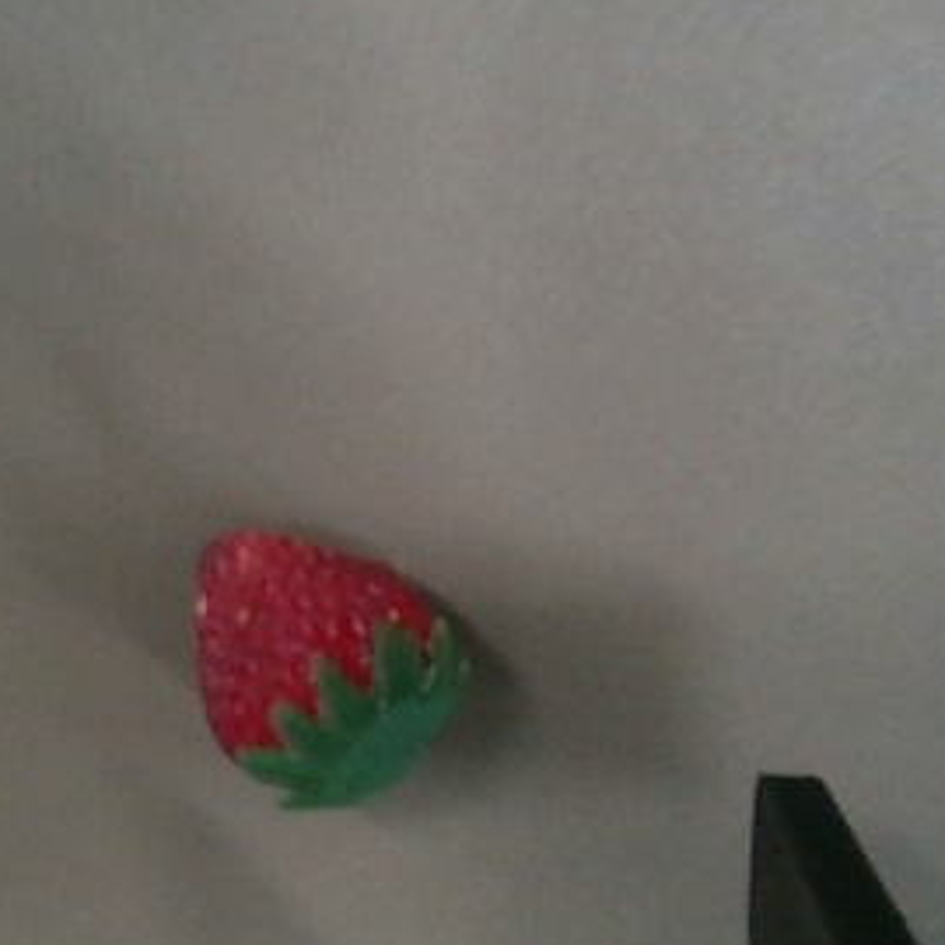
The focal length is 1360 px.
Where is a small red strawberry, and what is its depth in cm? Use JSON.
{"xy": [334, 673], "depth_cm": 15.9}
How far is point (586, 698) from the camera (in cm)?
18.1
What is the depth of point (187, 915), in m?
0.19
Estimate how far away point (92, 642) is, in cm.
17.9
